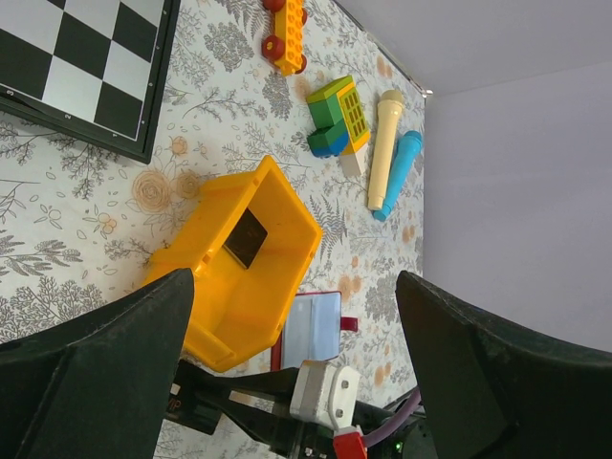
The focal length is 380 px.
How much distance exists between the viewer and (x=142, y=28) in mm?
316

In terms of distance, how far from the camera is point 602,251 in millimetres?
753

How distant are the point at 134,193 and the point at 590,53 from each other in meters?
0.916

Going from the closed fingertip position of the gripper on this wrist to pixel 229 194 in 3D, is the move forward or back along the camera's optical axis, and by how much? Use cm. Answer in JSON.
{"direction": "forward", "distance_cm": 19.7}

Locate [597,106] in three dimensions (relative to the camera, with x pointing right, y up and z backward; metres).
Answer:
(0.632, 0.267, -0.784)

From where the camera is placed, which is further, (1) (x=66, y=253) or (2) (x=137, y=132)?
(2) (x=137, y=132)

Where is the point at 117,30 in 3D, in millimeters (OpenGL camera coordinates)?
(-147, 164, -299)

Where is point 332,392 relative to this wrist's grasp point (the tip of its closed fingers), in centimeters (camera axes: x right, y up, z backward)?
(2.5, -9.4, -11.3)

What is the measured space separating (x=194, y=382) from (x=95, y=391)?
315 mm

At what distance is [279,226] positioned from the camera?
0.435 metres

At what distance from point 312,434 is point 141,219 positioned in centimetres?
23.6

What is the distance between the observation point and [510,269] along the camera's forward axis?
2.779 ft

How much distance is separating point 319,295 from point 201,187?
249 millimetres

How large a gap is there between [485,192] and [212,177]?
28.71 inches

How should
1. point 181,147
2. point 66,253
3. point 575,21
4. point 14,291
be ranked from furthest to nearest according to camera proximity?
point 575,21 → point 181,147 → point 66,253 → point 14,291

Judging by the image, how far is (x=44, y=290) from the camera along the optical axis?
274mm

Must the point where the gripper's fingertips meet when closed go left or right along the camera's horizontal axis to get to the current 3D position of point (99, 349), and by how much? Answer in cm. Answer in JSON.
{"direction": "left", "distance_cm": 4.1}

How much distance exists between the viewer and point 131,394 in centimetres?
9.4

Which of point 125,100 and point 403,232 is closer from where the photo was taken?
point 125,100

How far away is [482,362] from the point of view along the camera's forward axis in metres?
0.081

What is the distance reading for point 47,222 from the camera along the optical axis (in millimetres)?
277

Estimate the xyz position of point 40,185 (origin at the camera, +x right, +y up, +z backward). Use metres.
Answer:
(-0.191, 0.035, -0.273)

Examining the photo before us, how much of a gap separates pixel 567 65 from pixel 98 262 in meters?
0.981

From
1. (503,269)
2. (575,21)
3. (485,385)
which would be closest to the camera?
(485,385)

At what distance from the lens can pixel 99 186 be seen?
30.7 centimetres

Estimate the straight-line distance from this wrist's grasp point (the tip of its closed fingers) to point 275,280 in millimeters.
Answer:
258

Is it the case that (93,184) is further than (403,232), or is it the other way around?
(403,232)
